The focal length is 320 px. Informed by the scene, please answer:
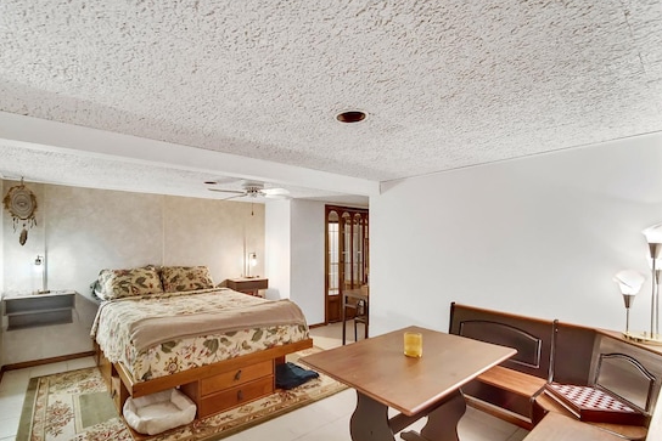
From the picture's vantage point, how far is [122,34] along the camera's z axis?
1.05 m

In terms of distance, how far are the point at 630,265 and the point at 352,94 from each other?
7.67ft

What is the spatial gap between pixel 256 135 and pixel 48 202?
3.51 metres

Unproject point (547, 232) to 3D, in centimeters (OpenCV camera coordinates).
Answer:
(177, 10, 277)

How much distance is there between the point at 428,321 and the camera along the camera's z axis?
3.46m

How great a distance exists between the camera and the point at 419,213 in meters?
3.62

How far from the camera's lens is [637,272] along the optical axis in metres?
2.28

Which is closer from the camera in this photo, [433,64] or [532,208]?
[433,64]

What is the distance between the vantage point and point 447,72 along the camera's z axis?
1.39m

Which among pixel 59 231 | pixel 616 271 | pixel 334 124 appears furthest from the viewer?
pixel 59 231

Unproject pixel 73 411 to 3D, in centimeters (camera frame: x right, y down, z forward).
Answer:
(-231, 171, 268)

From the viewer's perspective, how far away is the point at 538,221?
2814 mm

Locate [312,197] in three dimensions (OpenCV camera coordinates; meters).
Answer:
(-0.33, -0.37, 5.16)

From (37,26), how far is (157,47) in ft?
1.19

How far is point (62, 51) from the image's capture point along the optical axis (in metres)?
1.14

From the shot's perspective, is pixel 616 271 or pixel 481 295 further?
pixel 481 295

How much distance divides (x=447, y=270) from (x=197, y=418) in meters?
2.70

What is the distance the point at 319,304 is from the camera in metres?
5.65

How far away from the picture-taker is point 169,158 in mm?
2258

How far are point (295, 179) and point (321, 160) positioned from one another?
0.36m

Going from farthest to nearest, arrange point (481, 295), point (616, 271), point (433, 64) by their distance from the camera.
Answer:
point (481, 295) > point (616, 271) > point (433, 64)

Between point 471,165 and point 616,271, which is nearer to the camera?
point 616,271

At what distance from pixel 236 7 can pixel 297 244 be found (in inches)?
178
